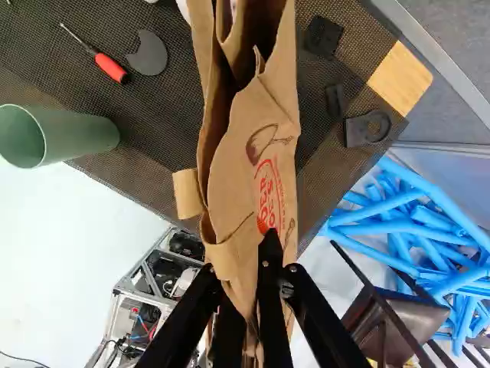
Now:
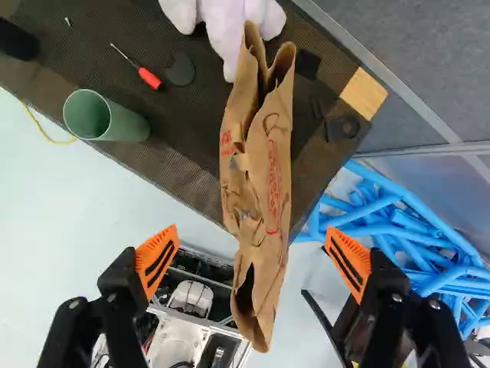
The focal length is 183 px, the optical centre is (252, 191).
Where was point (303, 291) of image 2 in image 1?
hidden
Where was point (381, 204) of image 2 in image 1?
[403, 200]
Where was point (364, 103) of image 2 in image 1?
[399, 92]
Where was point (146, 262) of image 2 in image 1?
moved
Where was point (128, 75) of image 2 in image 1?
[84, 65]
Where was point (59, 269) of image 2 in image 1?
[68, 257]
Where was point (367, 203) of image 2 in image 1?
[386, 198]
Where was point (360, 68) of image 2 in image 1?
[398, 43]
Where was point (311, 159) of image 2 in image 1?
[323, 169]
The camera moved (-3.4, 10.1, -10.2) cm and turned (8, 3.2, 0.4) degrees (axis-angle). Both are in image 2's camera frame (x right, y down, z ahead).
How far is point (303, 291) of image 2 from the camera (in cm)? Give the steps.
Same point in image 1: hidden, so can't triangulate
Depth ≈ 128.9 cm
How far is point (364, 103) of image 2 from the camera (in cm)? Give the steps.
Same point in image 1: (399, 92)
Lens distortion: small
Without the rotation = (399, 92) rotated by (-8, -3.2, -0.4) degrees = (374, 125)
Parallax in y = 125 − 103 = 22 px
Pixels from centre = 125 − 191 = -66 px
Depth = (focal length × move down − pixels from centre × move ahead) ÷ parallax = (183 × 10.1 − (-66) × (-10.2)) ÷ 22 = (1848.3 − 673.2) ÷ 22 = 1175.1 ÷ 22 = 53.4 cm
